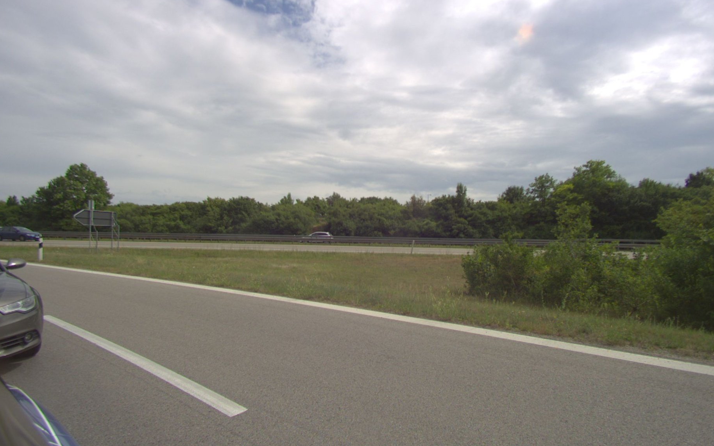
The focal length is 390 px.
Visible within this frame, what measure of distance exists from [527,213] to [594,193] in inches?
350

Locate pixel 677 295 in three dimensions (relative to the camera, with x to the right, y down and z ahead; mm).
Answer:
(7910, 1749, 9704)

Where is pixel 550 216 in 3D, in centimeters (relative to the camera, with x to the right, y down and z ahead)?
(2857, -89, 5788)

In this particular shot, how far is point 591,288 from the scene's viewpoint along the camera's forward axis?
1195 centimetres

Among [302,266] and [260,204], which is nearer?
[302,266]

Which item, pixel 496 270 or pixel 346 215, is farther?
pixel 346 215

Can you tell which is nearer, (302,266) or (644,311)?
(644,311)

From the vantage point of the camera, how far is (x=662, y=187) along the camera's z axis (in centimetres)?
5431

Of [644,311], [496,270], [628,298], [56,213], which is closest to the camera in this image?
[644,311]

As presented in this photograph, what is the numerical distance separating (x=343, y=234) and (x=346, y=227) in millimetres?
9115

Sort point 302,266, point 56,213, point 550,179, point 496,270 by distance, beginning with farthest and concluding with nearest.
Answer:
point 56,213, point 550,179, point 302,266, point 496,270

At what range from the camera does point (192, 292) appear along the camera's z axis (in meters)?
9.27

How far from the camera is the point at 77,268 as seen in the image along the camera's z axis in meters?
15.2

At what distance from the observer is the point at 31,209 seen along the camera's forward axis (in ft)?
209

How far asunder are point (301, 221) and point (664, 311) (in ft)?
178

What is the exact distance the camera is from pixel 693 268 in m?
9.45

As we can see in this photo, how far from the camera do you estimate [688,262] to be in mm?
9409

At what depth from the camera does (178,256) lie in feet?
87.6

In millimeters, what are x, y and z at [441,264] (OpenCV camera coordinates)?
(5187, 2479, 23926)

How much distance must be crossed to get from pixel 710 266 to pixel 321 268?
1472 centimetres

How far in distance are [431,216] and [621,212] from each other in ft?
85.5

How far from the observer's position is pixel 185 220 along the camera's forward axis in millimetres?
63305

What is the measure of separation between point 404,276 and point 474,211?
43895 millimetres
